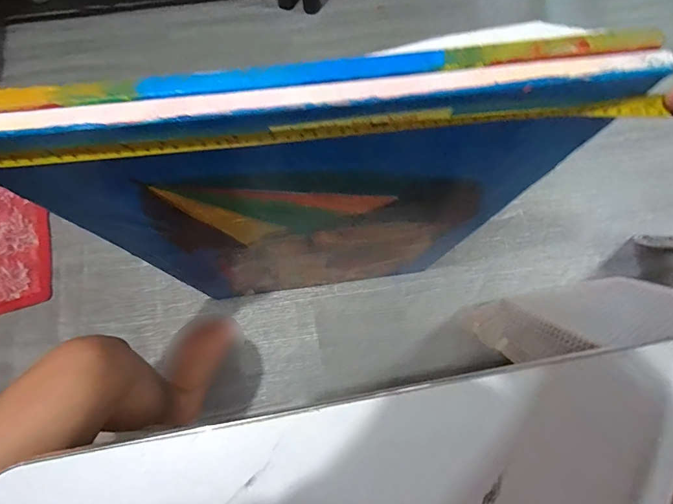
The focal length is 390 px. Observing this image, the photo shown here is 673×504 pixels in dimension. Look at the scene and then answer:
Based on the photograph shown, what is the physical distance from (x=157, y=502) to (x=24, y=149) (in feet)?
0.781

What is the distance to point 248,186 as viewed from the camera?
1.127ft

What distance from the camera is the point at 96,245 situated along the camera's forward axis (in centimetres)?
89.8

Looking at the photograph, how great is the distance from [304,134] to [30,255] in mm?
914

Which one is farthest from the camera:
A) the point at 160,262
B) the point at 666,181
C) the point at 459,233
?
the point at 666,181

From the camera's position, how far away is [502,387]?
0.814 feet

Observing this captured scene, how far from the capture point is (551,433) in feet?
0.805

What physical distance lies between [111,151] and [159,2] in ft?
3.370

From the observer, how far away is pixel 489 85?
25.2 centimetres

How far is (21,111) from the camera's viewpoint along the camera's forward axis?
0.235 meters

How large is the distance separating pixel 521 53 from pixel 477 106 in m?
0.042

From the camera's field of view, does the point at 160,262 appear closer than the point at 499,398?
No

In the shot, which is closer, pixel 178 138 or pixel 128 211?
pixel 178 138

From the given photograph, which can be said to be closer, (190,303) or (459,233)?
(459,233)

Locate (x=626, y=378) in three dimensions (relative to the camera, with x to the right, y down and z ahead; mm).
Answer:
(182, 78, 254)

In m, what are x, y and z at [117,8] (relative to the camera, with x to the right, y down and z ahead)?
(-0.603, -0.671, 1.002)

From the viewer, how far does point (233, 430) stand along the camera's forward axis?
238 mm

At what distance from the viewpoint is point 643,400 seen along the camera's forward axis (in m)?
0.252

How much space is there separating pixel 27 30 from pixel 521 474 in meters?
1.401

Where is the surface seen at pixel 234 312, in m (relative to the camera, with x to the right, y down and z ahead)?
(-0.233, 0.134, 0.885)

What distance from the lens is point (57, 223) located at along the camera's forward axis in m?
0.881

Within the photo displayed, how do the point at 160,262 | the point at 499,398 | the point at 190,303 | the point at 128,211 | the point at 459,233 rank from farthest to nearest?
the point at 190,303 > the point at 459,233 > the point at 160,262 > the point at 128,211 > the point at 499,398

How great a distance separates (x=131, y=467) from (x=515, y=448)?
229mm
